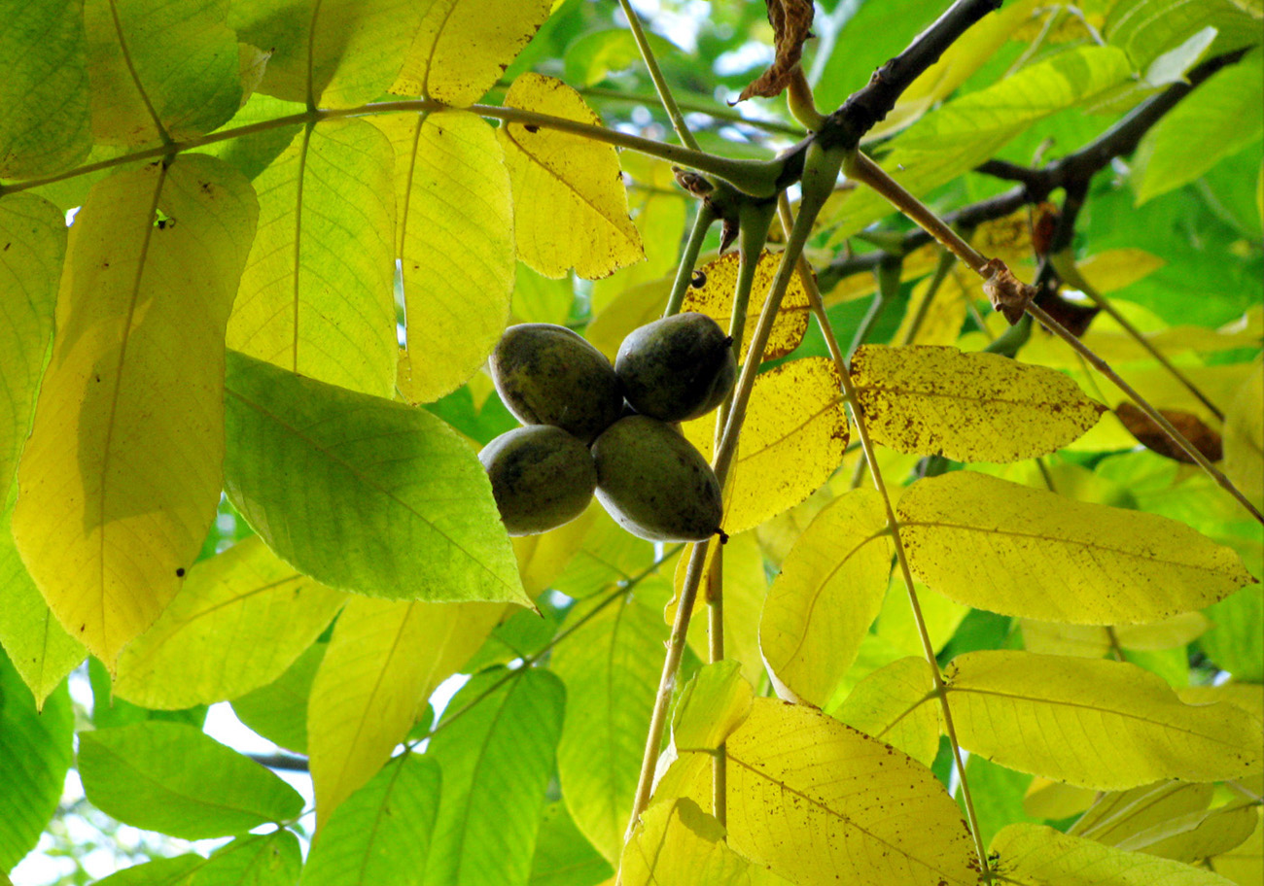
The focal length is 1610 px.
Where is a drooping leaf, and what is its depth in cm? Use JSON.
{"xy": [134, 397], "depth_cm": 43.4}
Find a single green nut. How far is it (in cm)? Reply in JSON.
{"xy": [656, 481], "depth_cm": 47.9}
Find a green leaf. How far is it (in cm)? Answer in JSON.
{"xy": [363, 490], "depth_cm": 44.2}
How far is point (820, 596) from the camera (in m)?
0.54
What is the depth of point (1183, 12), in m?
0.62
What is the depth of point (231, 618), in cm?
60.0
